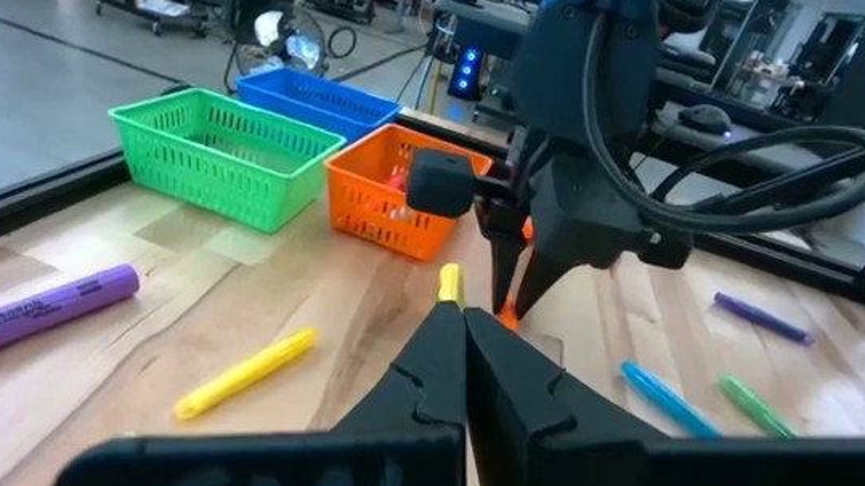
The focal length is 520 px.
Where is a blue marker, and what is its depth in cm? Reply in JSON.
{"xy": [670, 403], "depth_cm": 33.3}
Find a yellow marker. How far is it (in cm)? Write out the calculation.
Position in the image: (281, 352)
Endpoints: (175, 415), (314, 332)
Span in the image = sqrt((314 - 175)**2 + (415 - 332)**2) = 162 px
Physical span ~ 8.5 cm
Depth = focal length * physical span / span in the image = 520 * 8.5 / 162 = 27.3 cm
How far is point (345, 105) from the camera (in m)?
0.59
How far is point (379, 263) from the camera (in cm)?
40.1
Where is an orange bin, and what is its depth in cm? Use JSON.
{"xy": [371, 214], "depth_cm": 40.5}
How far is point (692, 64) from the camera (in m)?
0.85
